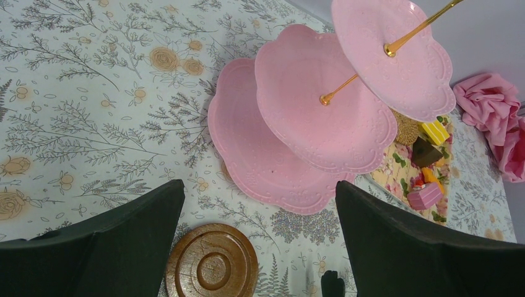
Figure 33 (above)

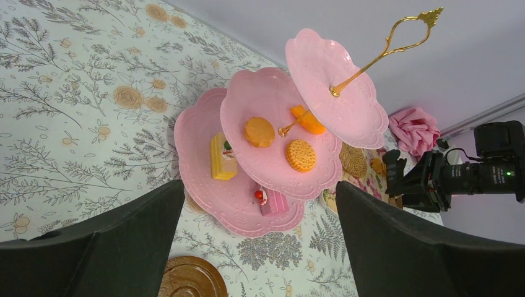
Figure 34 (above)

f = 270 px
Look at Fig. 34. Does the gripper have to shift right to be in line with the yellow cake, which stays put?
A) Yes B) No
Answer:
B) No
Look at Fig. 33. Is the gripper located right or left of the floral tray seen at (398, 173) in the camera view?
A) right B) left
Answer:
B) left
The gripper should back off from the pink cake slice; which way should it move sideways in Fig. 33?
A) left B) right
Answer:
A) left
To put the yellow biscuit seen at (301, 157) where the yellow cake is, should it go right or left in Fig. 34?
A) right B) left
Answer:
B) left
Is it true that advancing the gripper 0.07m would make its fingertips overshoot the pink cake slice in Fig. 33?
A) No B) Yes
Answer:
A) No
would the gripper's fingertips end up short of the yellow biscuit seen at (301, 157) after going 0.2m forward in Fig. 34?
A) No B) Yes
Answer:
A) No
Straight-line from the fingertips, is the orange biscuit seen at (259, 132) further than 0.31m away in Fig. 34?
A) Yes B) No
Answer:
B) No
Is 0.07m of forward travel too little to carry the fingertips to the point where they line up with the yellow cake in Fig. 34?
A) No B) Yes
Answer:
B) Yes
